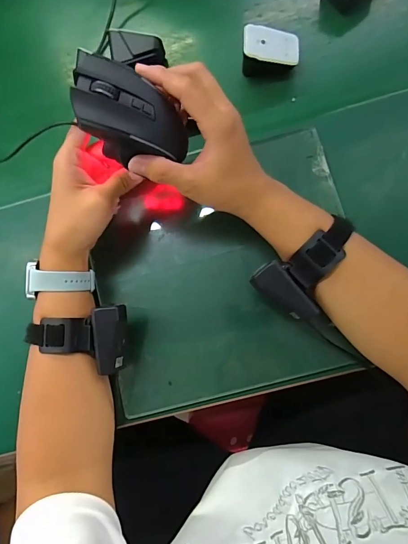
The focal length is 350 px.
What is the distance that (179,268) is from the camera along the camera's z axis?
41.5 cm

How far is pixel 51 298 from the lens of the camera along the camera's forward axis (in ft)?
1.16

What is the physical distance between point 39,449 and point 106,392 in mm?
80

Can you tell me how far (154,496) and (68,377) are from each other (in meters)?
0.39

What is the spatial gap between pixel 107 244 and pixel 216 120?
20.2 cm

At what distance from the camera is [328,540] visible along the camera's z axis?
0.28 metres

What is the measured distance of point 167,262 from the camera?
16.42 inches

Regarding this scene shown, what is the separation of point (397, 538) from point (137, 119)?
364 millimetres

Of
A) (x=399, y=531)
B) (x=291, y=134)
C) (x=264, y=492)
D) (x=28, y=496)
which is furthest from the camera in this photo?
(x=291, y=134)

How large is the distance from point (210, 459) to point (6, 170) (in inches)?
22.79

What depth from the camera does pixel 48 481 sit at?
1.036 feet

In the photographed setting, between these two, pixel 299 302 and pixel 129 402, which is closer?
pixel 299 302

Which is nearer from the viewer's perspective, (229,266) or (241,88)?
(229,266)

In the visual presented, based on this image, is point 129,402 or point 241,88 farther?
point 241,88

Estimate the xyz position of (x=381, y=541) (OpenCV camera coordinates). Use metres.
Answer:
(0.127, 0.192, 0.245)

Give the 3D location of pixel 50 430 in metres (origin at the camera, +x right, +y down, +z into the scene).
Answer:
(-0.145, 0.150, 0.324)

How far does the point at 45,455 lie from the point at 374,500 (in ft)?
0.95

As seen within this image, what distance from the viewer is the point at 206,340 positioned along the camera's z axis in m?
0.41

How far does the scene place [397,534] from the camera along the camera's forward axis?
245 millimetres

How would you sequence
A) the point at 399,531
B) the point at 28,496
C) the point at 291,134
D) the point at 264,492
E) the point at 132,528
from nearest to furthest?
1. the point at 399,531
2. the point at 28,496
3. the point at 264,492
4. the point at 291,134
5. the point at 132,528

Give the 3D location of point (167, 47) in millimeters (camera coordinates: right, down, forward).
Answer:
(-48, -295, 467)

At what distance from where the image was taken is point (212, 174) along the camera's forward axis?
0.32 m

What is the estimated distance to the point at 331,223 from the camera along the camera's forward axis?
34.1cm
